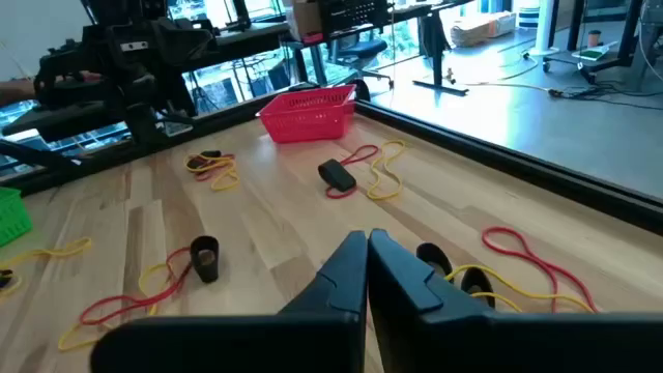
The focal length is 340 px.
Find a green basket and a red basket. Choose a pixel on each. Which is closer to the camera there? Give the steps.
Green basket: at (15, 219), depth: about 44.9 cm
Red basket: at (307, 115), depth: about 53.1 cm
Compare the depths: 44.9 < 53.1
Closer to the camera: green basket
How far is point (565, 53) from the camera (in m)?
3.176
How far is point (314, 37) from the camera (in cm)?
226.5
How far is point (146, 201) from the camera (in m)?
0.484
